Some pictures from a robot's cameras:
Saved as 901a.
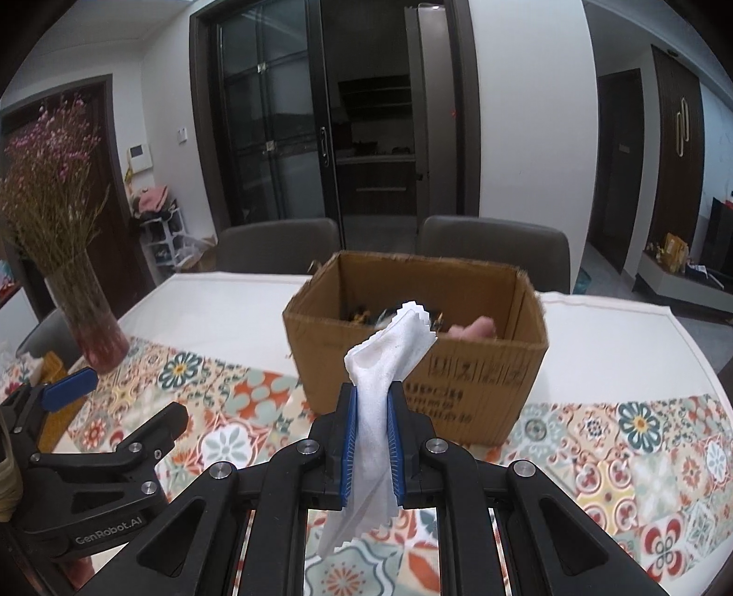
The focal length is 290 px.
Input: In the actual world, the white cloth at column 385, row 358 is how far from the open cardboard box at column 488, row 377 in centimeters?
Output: 13.3 cm
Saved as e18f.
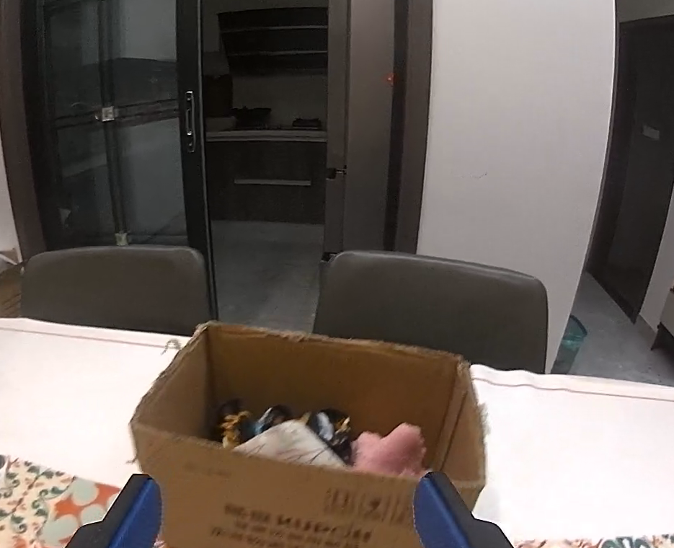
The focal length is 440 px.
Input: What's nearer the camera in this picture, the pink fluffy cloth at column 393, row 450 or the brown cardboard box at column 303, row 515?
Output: the brown cardboard box
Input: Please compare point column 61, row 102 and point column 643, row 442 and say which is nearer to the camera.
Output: point column 643, row 442
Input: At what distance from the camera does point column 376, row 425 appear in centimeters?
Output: 39.5 cm
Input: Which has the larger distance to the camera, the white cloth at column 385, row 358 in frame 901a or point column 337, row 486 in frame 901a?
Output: the white cloth at column 385, row 358 in frame 901a
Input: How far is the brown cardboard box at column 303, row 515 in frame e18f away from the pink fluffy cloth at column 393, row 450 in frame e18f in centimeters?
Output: 10.4 cm
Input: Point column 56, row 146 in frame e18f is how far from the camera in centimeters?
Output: 148.2 cm
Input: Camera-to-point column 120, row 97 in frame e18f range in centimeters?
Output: 139.8 cm
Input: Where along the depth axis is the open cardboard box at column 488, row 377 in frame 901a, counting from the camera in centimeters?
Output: 21.5 cm
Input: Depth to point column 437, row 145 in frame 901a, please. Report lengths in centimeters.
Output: 132.3 cm
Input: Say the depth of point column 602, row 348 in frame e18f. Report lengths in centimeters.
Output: 217.0 cm
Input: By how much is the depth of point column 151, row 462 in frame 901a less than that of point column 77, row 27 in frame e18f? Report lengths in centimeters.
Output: 120.4 cm
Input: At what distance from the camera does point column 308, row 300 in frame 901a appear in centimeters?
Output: 30.1 cm
